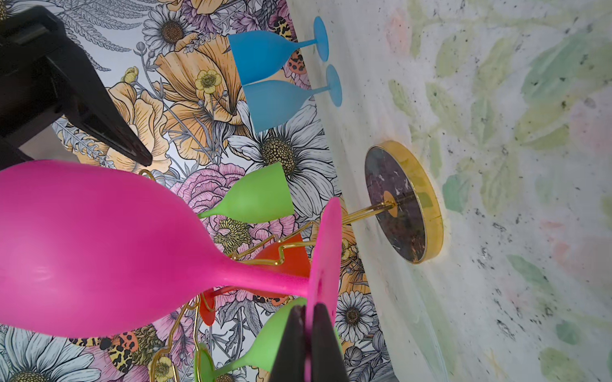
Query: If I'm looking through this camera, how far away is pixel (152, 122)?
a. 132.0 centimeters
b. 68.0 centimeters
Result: b
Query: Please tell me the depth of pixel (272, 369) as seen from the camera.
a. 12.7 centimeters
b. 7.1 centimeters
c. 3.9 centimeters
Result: b
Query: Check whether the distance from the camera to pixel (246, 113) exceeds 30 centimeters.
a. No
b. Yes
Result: b
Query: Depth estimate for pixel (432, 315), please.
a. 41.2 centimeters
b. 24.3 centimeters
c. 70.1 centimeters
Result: a
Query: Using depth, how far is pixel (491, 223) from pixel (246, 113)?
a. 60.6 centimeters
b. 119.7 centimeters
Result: a
